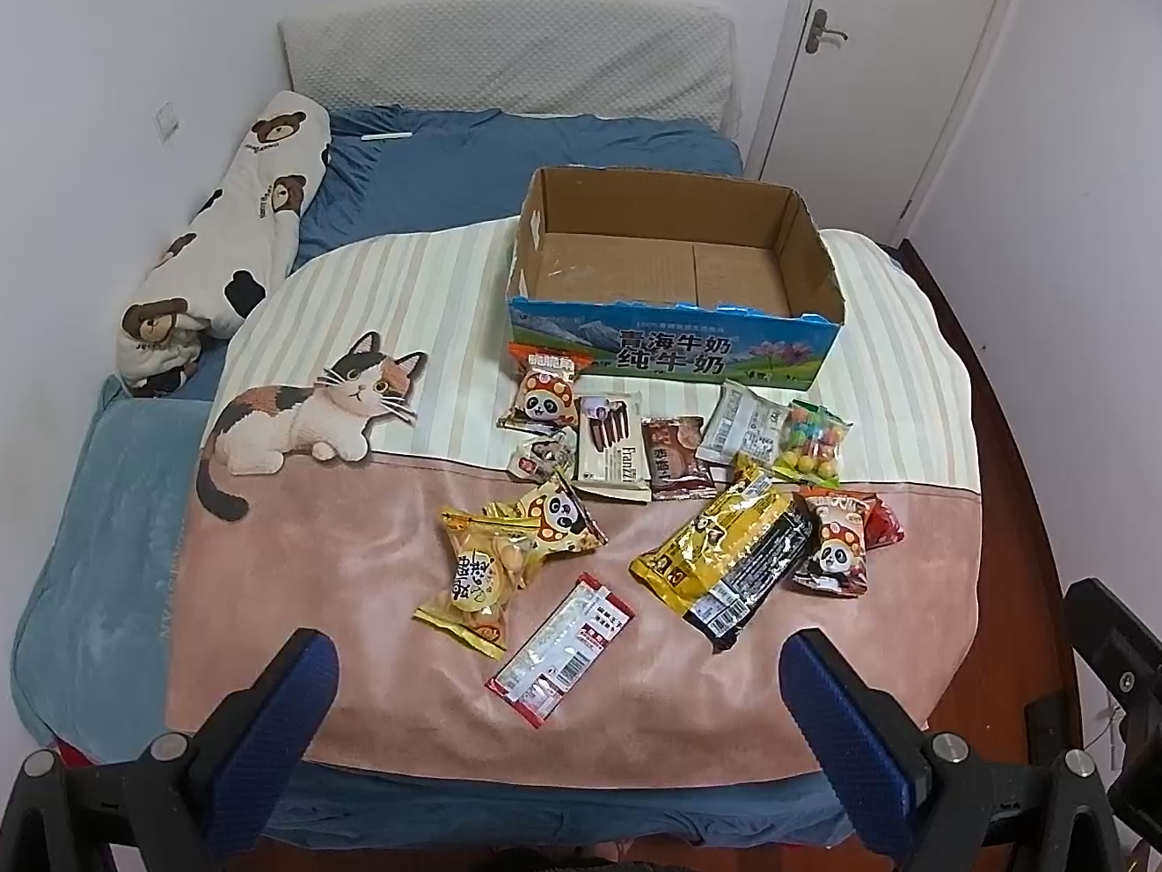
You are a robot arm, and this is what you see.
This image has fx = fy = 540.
Poking the panda packet at pixel (836,549) so it drifts toward the Franzzi wafer pack: right or left side, as the camera sees it?
=> Right
To centre the panda packet at pixel (836,549) by extending the frame, which side should I extend, right or left?
=> Right
